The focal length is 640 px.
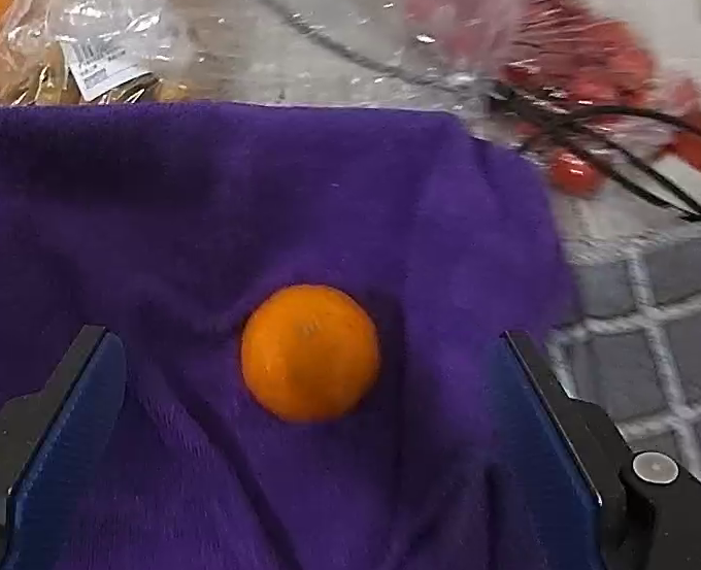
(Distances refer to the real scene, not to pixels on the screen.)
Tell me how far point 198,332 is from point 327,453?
5.7 cm

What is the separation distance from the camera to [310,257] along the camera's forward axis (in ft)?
0.712

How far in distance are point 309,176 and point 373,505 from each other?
0.364 ft

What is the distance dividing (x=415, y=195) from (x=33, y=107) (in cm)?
14.8

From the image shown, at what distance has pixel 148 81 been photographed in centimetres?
24.2

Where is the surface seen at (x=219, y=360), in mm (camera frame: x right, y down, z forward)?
(-42, 25, 201)

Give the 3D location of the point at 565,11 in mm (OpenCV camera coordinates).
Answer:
(101, -121, 261)

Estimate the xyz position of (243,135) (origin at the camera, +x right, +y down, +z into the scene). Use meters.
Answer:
(-0.037, -0.052, 0.214)

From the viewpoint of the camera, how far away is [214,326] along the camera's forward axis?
0.675 feet

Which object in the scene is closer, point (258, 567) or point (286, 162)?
point (258, 567)

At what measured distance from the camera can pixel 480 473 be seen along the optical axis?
0.523 feet

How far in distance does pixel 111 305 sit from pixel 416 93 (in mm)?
137

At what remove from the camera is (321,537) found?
17.5 cm

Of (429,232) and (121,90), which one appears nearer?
(429,232)

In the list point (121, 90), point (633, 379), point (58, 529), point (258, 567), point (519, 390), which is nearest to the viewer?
point (58, 529)

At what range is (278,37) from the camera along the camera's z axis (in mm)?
233

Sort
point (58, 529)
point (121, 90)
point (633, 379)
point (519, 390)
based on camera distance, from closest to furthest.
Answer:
point (58, 529)
point (519, 390)
point (633, 379)
point (121, 90)

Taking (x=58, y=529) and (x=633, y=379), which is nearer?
(x=58, y=529)

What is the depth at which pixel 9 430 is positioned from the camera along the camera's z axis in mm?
80

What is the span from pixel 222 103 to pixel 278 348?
94mm

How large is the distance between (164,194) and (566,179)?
0.509 ft

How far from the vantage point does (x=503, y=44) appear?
223 mm

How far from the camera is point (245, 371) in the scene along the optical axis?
18.7 cm
